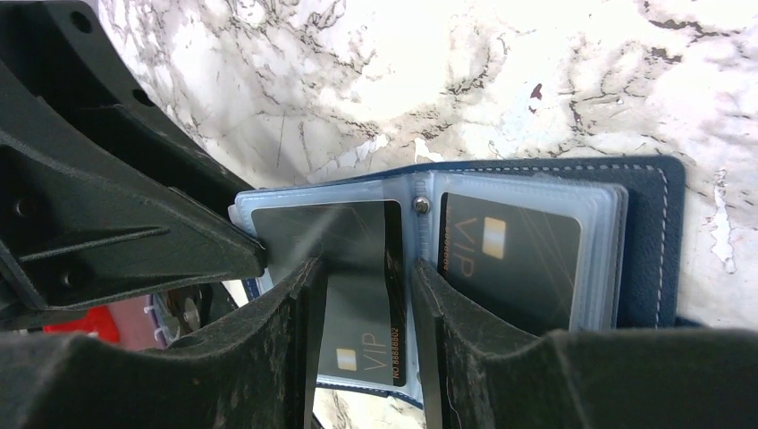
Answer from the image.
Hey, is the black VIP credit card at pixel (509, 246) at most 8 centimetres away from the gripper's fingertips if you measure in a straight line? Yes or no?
yes
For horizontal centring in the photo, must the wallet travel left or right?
left
